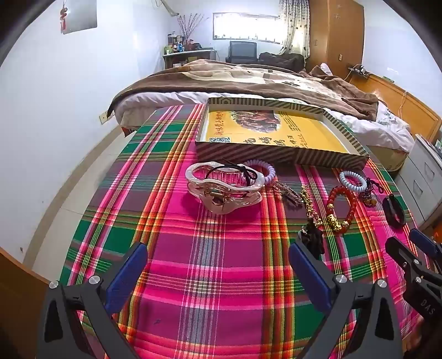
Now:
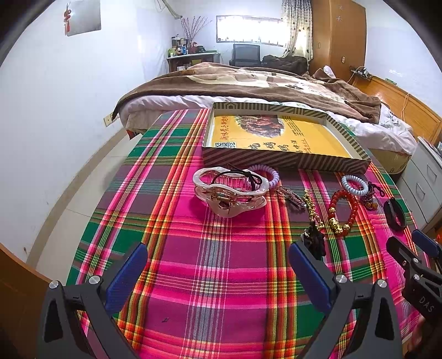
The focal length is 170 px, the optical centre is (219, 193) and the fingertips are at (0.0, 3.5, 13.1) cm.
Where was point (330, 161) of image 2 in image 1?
[328, 156]
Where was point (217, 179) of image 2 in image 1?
[210, 174]
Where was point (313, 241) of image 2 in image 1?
[312, 239]
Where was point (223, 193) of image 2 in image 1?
[217, 188]
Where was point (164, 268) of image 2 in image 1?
[155, 267]
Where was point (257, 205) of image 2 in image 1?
[252, 201]
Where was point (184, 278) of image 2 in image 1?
[176, 278]
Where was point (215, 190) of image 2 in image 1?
[208, 185]
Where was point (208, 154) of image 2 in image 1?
[202, 149]
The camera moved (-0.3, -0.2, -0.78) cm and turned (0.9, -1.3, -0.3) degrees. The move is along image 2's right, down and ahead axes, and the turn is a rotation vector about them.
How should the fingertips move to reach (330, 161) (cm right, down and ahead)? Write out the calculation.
Match in image 1: (328, 156)
Lens distortion: too large to triangulate
Estimated depth ≈ 23.6 cm
Right of the camera ≈ 18.6 cm
Down from the camera ≈ -5.3 cm
Offset = (right, down, depth) - fingertips = (18.6, -5.3, 23.6) - (0.0, 3.5, 13.1) = (18.6, -8.8, 10.5) cm
Would the fingertips close on that exact spot? no
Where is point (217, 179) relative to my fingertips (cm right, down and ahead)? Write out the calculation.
Match in image 1: (210, 174)
Lens distortion: small
Corrected for the turn = (210, 174) rotated by (-0.9, 1.3, 0.3) degrees = (214, 177)
Disparity in x = 214 - 217 = -3 px, too small to triangulate
Estimated depth ≈ 21.0 cm
Right of the camera = (x - centre x) * depth / focal length = (217 - 219) * 21.0 / 170 = -0.2 cm
Down from the camera = (y - centre y) * depth / focal length = (179 - 193) * 21.0 / 170 = -1.7 cm
Offset = (right, down, depth) - fingertips = (-0.2, -1.7, 21.0) - (0.0, 3.5, 13.1) = (-0.2, -5.2, 7.9) cm
Would the fingertips close on that exact spot? no
